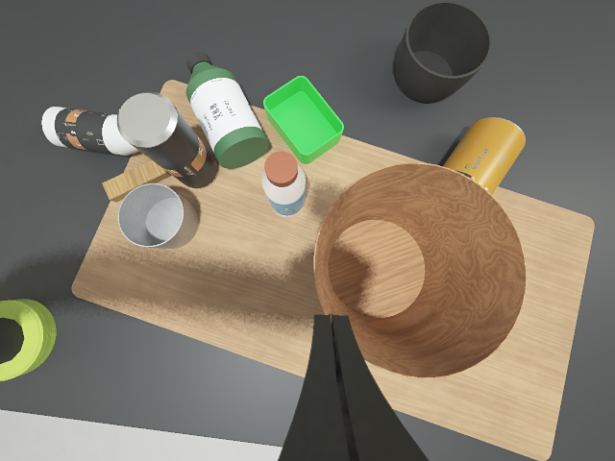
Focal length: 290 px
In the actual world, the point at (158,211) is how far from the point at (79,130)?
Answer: ~13 cm.
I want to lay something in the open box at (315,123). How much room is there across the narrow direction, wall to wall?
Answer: ~6 cm.
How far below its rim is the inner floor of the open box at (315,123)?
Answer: ~3 cm.
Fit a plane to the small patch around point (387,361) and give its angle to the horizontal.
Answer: ~83 degrees.
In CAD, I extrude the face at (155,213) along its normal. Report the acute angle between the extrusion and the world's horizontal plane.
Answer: ~88 degrees.
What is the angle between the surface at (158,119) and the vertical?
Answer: ~90 degrees.
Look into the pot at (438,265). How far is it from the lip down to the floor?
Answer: ~14 cm.
